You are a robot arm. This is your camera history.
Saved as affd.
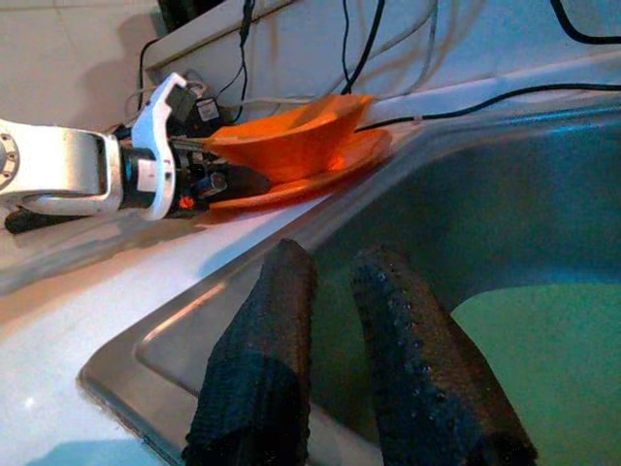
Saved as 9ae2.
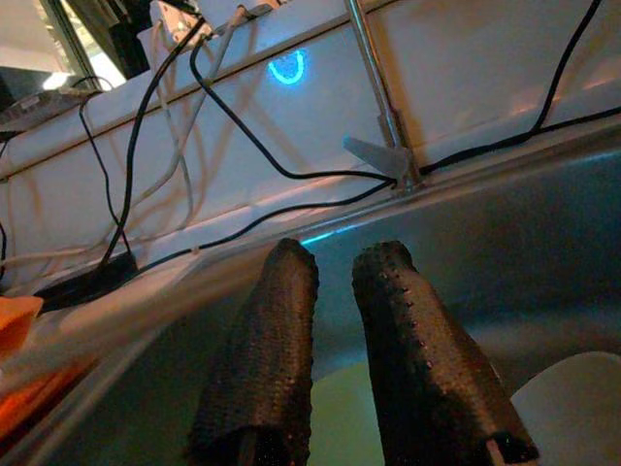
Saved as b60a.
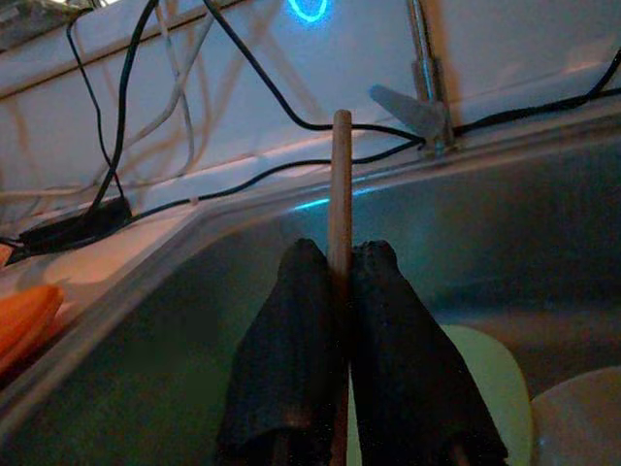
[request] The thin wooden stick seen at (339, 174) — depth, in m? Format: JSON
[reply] {"estimate_m": 0.109}
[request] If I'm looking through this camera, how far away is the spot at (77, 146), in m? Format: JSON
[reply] {"estimate_m": 0.491}
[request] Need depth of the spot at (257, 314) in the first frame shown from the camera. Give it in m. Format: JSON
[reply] {"estimate_m": 0.071}
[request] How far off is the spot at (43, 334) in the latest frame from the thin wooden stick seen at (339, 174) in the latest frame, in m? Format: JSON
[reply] {"estimate_m": 0.227}
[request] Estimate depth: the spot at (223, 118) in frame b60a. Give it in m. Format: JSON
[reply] {"estimate_m": 0.443}
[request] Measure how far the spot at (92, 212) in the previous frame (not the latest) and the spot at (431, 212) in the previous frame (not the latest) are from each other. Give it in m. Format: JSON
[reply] {"estimate_m": 0.456}
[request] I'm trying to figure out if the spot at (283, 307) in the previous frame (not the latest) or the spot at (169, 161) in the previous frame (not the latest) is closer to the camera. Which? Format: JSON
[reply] {"estimate": "spot at (283, 307) in the previous frame (not the latest)"}
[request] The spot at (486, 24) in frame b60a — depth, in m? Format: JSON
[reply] {"estimate_m": 0.356}
